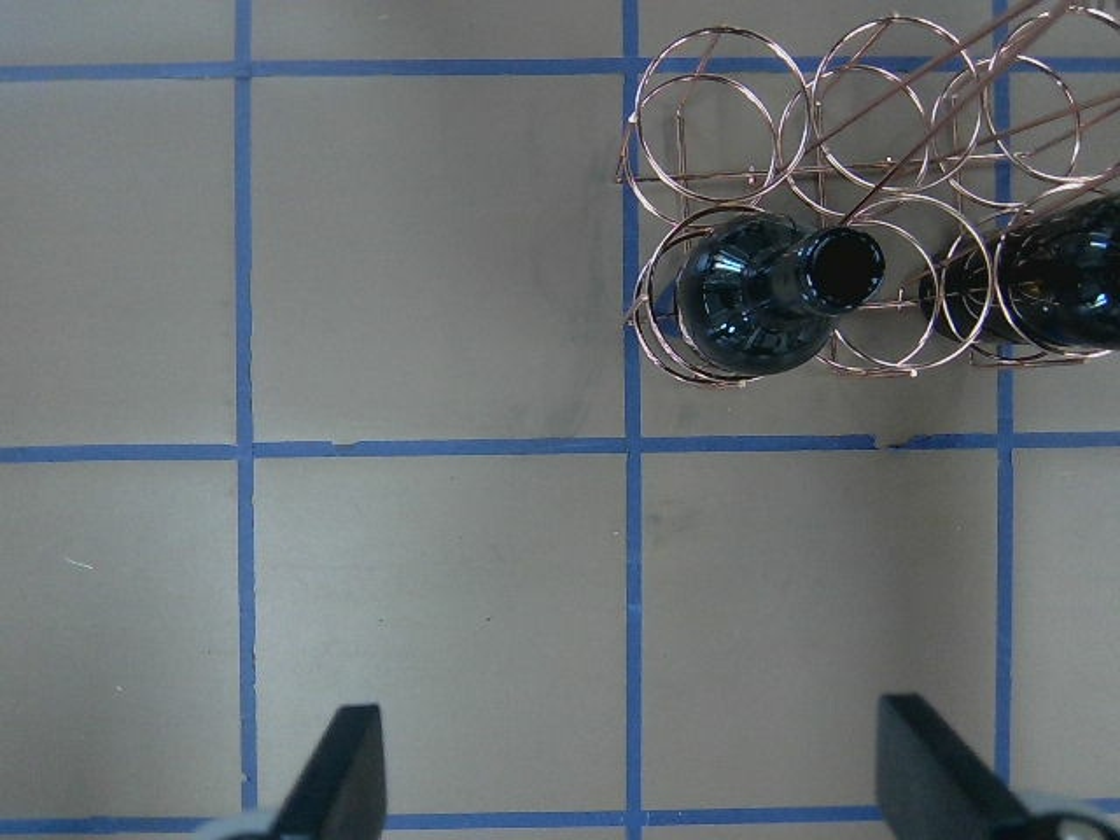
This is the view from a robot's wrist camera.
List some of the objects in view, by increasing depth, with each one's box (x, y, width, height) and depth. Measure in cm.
1. dark glass bottle: [676, 212, 210, 162], 31.5 cm
2. dark glass bottle: [919, 196, 201, 154], 36.7 cm
3. copper wire bottle rack: [616, 0, 504, 388], 51.5 cm

